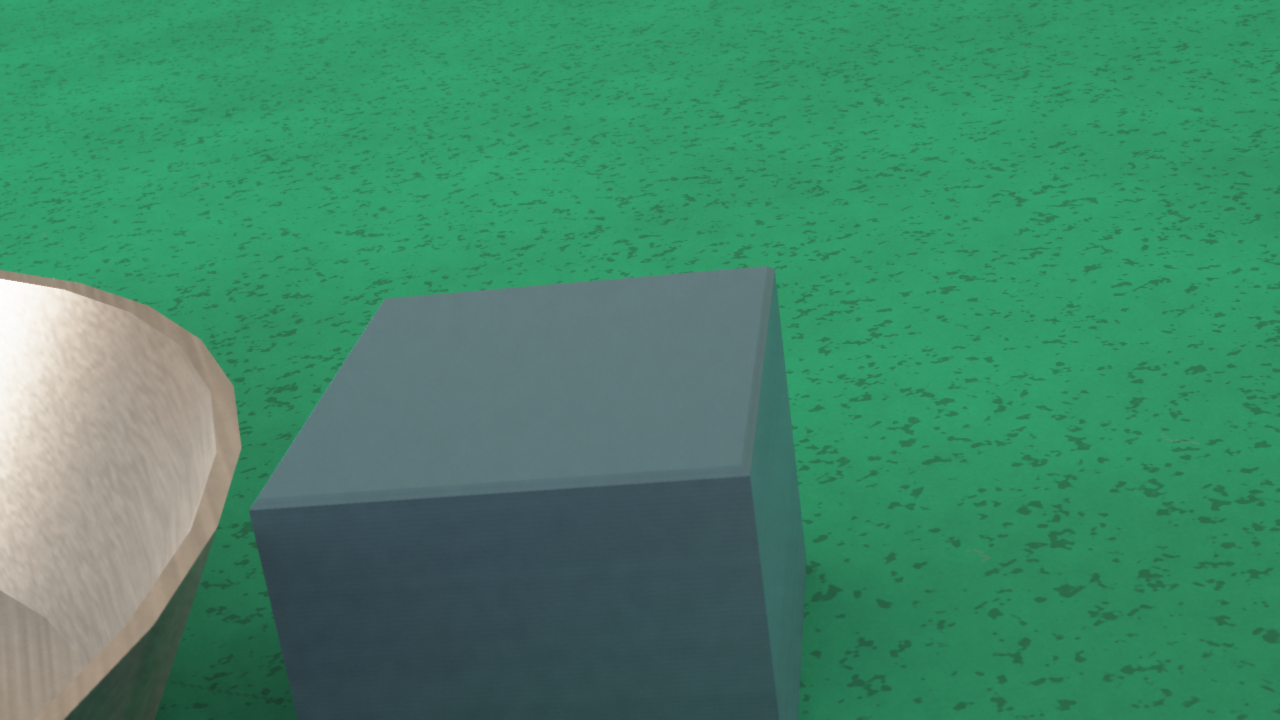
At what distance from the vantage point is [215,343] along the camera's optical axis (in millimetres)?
394

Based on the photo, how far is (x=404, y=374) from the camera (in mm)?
235

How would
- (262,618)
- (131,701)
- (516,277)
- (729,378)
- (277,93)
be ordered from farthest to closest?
1. (277,93)
2. (516,277)
3. (262,618)
4. (729,378)
5. (131,701)

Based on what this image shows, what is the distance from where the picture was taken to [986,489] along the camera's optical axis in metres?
0.288

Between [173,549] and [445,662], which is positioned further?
[173,549]

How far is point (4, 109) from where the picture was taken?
634 millimetres

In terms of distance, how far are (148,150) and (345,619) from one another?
1.225 feet

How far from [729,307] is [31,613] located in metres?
0.119

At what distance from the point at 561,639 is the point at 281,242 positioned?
263 millimetres

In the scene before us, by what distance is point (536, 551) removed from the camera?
0.672ft

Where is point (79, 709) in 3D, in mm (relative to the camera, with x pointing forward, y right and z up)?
(176, -52, -33)

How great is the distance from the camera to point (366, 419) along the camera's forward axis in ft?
0.734

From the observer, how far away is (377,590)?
0.686 feet

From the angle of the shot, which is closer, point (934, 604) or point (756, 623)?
point (756, 623)

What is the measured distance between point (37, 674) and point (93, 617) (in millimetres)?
11

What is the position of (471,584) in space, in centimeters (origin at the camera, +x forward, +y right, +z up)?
(20.7, -1.9, -2.5)

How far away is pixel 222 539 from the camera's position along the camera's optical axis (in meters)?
0.307
